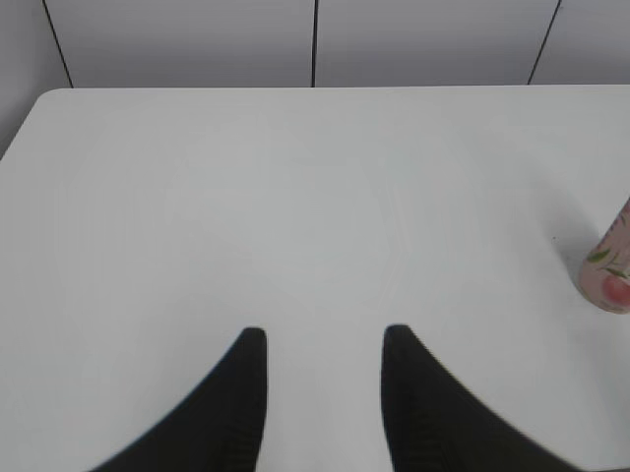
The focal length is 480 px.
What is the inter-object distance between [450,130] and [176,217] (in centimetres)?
38.6

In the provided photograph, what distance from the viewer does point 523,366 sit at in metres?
0.408

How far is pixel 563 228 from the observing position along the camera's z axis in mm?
534

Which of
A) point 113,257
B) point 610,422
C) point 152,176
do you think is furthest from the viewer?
point 152,176

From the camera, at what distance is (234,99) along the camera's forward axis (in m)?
0.697

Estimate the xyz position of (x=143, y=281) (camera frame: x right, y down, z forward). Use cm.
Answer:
(-16.0, 5.8, 45.3)

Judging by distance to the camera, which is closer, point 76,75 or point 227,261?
point 227,261

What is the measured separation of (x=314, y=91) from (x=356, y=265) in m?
0.342

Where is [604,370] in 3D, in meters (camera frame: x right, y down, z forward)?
(0.243, 0.126, 0.410)

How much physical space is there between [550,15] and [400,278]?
0.570 meters

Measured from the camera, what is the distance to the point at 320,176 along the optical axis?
1.898ft

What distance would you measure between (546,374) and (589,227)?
0.210 meters

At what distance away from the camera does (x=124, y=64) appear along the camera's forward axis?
76.3cm

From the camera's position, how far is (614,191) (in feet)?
1.934

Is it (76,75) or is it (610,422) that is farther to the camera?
(76,75)

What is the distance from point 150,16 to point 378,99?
357 millimetres

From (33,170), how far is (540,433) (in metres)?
0.574

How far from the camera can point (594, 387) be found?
0.397 metres

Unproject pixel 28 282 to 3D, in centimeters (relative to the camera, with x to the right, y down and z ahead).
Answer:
(-26.3, 5.8, 44.7)

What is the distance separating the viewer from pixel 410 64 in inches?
31.88

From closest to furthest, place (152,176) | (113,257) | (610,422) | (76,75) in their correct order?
(610,422) < (113,257) < (152,176) < (76,75)

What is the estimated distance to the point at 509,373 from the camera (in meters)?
0.402

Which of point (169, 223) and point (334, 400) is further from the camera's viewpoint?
point (169, 223)
